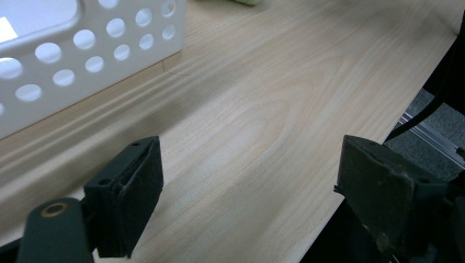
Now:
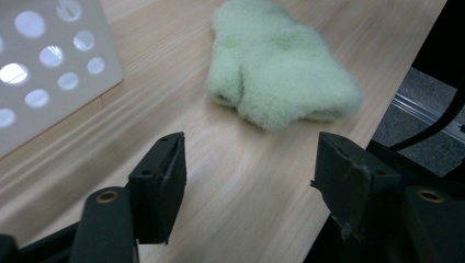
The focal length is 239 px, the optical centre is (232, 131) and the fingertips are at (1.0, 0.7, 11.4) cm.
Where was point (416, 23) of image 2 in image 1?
[438, 38]
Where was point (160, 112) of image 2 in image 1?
[213, 82]
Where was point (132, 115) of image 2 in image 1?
[188, 81]
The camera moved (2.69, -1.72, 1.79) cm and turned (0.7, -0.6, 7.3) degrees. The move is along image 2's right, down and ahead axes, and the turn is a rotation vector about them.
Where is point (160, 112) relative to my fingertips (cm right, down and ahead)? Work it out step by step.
In image 1: (213, 82)
Lens distortion: small
Without the rotation = (213, 82) rotated by (-0.7, 0.6, -7.3) degrees = (210, 88)
Disparity in x = 210 - 160 = 50 px
Pixels from centre = 210 - 232 = -22 px
Depth = (focal length * move right - pixels from centre * move ahead) / disparity = (239 * 2.69 - (-22) * 1.79) / 50 = (642.91 - (-39.38)) / 50 = 682.29 / 50 = 13.6 cm
Right of the camera = (x - centre x) * depth / focal length = (160 - 232) * 13.6 / 239 = -4.1 cm
Down from the camera = (y - centre y) * depth / focal length = (112 - 131) * 13.6 / 239 = -1.1 cm
From the fingertips = (right, down, depth) - fingertips = (-4.1, -1.1, 13.6) - (1.0, 0.7, 11.4) = (-5.1, -1.8, 2.2) cm
Would closing now pinch that exact spot? no
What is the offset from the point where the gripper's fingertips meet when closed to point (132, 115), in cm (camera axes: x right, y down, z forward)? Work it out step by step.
In image 1: (188, 81)
Lens distortion: small
Without the rotation = (188, 81) rotated by (-0.7, 0.6, -7.3) degrees = (185, 90)
Disparity in x = 185 - 132 = 53 px
Pixels from centre = 185 - 232 = -47 px
Depth = (focal length * move right - pixels from centre * move ahead) / disparity = (239 * 2.69 - (-47) * 1.79) / 53 = (642.91 - (-84.13)) / 53 = 727.04 / 53 = 13.7 cm
Right of the camera = (x - centre x) * depth / focal length = (132 - 232) * 13.7 / 239 = -5.7 cm
Down from the camera = (y - centre y) * depth / focal length = (115 - 131) * 13.7 / 239 = -0.9 cm
From the fingertips = (right, down, depth) - fingertips = (-5.7, -0.9, 13.7) - (1.0, 0.7, 11.4) = (-6.7, -1.6, 2.3) cm
Would closing now pinch that exact spot? no
